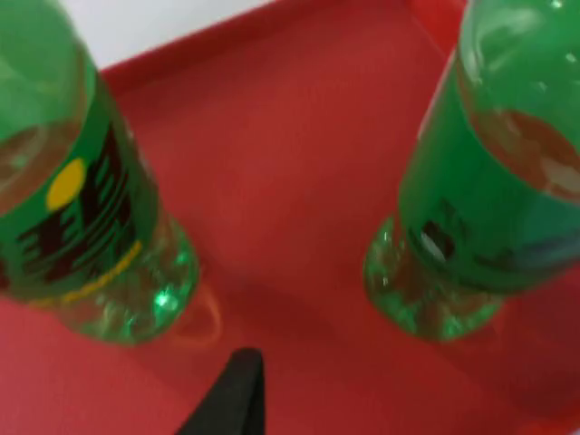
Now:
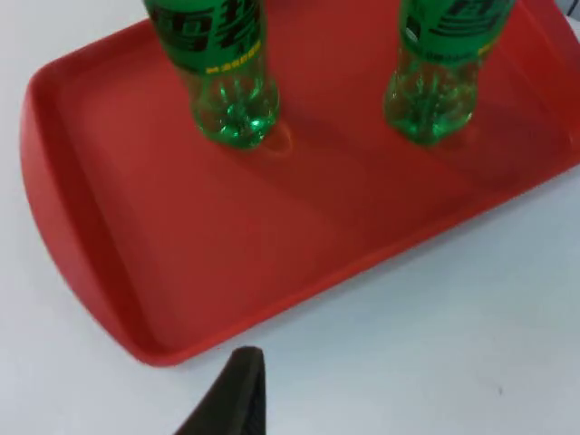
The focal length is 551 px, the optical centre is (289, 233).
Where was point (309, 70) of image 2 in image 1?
[250, 200]
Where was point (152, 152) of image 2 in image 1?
out of view
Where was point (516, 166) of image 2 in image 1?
[569, 380]
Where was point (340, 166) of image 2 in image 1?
[295, 369]
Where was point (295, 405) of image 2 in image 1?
out of view
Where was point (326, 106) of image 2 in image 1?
[275, 262]
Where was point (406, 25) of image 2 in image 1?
[422, 229]
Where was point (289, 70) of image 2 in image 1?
[219, 199]
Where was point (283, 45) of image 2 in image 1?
[211, 158]
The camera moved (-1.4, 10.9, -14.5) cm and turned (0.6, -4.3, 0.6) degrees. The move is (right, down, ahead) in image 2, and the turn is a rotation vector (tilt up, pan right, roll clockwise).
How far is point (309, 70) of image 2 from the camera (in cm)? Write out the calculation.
Same point in image 1: (250, 200)
Lens distortion: small
With the camera's turn undone = (250, 200) rotated by (-0.6, 4.3, -0.6) degrees = (291, 206)
Disparity in y = 206 - 70 = 136 px
Pixels from centre = 206 - 233 = -27 px
Depth = (focal length * move down - pixels from centre * move ahead) / disparity = (551 * 10.9 - (-27) * (-14.5)) / 136 = (6005.9 - 391.5) / 136 = 5614.4 / 136 = 41.3 cm
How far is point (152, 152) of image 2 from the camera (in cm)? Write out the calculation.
Same point in image 1: out of view, so can't triangulate
Depth ~ 40.0 cm
